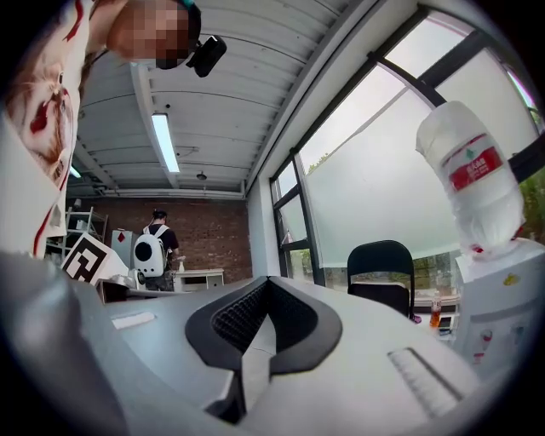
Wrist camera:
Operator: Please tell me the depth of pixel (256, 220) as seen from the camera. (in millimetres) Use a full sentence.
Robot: The distance from the camera to pixel (256, 220) is 2631 mm.
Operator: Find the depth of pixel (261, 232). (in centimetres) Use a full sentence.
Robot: Measured from the camera, pixel (261, 232) is 236.3 cm away.
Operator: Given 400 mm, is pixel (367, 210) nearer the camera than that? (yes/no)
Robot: No
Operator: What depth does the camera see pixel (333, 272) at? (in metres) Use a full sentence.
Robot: Pixel (333, 272) is at a depth of 1.306 m.
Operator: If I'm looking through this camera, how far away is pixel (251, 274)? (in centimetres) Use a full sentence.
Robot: Relative to the camera, pixel (251, 274) sits at a depth of 290.3 cm.
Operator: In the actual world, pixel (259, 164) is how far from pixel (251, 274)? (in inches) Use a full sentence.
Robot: As the crow flies, pixel (259, 164) to pixel (251, 274) is 96.5 in.
